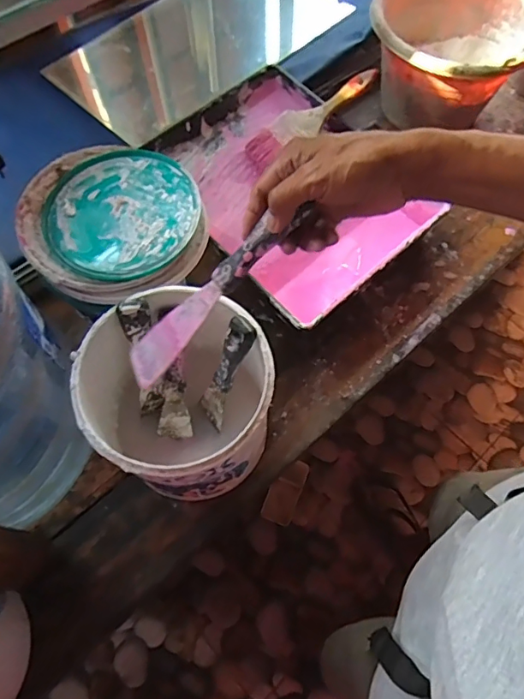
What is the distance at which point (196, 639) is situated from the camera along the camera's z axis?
1185mm

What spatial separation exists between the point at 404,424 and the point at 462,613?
1112 millimetres

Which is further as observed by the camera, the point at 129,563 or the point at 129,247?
the point at 129,563

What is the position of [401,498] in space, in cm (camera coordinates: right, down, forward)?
(36.2, 38.6, 129.0)

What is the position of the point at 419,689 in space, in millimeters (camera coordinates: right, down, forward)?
(118, 256, 376)

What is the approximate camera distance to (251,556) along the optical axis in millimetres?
1256

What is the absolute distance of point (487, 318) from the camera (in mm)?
1546

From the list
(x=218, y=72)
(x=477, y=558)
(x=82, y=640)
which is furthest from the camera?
(x=218, y=72)

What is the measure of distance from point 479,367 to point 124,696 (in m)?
1.266

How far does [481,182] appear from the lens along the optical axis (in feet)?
1.086

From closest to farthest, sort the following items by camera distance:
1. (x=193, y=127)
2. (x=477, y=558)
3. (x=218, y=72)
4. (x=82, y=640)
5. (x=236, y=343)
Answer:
(x=477, y=558)
(x=236, y=343)
(x=82, y=640)
(x=193, y=127)
(x=218, y=72)

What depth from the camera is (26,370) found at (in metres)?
0.426

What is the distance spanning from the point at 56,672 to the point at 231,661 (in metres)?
0.744

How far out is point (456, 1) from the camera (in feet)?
2.650

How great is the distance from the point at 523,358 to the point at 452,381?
0.776ft

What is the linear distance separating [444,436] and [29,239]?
1209 mm

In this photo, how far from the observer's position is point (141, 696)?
115.1 centimetres

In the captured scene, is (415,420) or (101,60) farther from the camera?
(415,420)

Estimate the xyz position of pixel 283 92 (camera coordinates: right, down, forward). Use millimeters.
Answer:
(34, -399, 774)

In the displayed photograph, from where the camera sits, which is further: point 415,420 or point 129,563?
point 415,420

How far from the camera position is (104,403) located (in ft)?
1.911

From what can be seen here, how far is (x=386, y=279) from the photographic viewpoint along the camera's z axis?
2.365ft

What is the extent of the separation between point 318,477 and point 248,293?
0.785 metres
